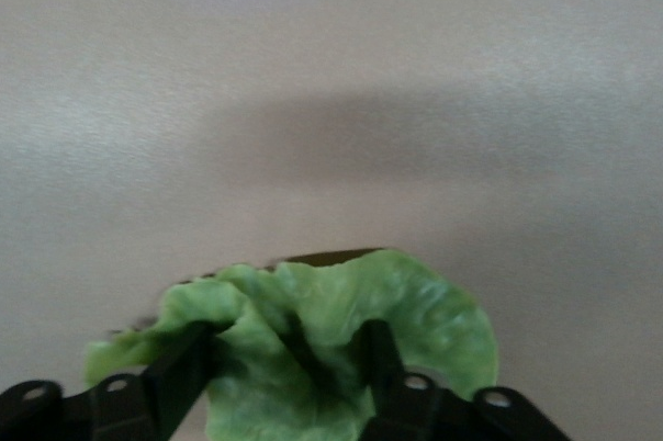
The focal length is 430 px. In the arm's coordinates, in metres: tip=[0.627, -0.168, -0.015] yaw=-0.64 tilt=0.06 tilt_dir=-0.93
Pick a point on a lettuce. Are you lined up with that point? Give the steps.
Lettuce: pixel (288, 391)
Where the gripper would land: (288, 353)
Gap right in the picture ≈ 0.000 m
Gap up in the picture ≈ 0.001 m
Picture right, in the arm's axes = (cos(yaw), sin(yaw)) = (cos(-0.64), sin(-0.64)) = (0.802, -0.597)
Picture up, in the arm's axes = (-sin(yaw), cos(yaw)) = (0.597, 0.802)
Move = gap right · picture right + gap up · picture up = 0.000 · (0.802, -0.597) + 0.001 · (0.597, 0.802) = (0.001, 0.001) m
New position = tip + move = (0.627, -0.168) + (0.001, 0.001) = (0.628, -0.167) m
Distance to move = √(0.001² + 0.001²) = 0.001 m
Lined up (within 0.02 m)? 0.001 < 0.02, so yes
